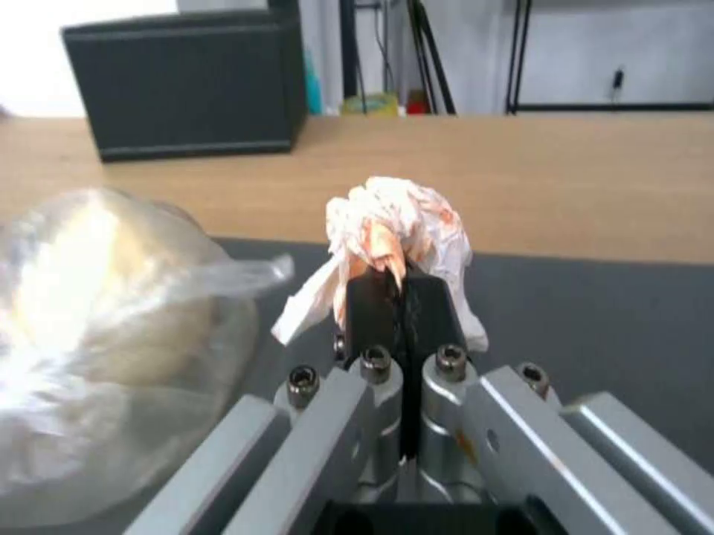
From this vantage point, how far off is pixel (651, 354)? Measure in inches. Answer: About 6.1 in.
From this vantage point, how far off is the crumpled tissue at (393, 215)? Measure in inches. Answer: About 5.6 in.
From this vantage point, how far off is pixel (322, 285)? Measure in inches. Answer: About 5.2 in.
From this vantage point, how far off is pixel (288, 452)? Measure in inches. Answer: About 2.5 in.
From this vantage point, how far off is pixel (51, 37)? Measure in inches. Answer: About 19.3 in.
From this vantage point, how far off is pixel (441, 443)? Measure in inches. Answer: About 3.5 in.
